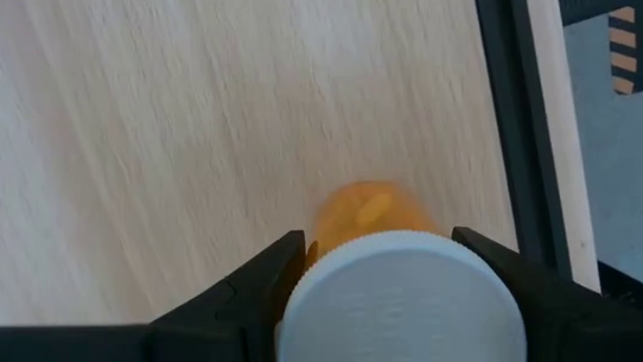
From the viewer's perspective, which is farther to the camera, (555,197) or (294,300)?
(555,197)

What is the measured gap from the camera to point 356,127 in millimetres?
130

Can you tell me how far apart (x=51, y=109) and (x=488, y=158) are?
0.146 m

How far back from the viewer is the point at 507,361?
6.7 cm

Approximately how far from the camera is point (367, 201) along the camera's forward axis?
0.425 ft

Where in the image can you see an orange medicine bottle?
(374, 230)

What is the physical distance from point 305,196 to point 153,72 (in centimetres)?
6.3

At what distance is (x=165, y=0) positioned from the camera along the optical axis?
120 millimetres

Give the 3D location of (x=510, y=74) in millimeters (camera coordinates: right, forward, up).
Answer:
(66, 131, 37)

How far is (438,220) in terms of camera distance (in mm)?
137

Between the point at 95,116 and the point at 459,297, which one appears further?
the point at 95,116

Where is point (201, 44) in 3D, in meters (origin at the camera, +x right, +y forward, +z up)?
(-0.038, 0.123, 0.043)

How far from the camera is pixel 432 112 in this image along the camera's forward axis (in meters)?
0.131

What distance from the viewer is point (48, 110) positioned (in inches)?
4.89

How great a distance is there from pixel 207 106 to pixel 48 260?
0.075m

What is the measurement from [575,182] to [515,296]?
0.307 feet

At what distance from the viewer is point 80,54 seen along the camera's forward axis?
0.122 metres
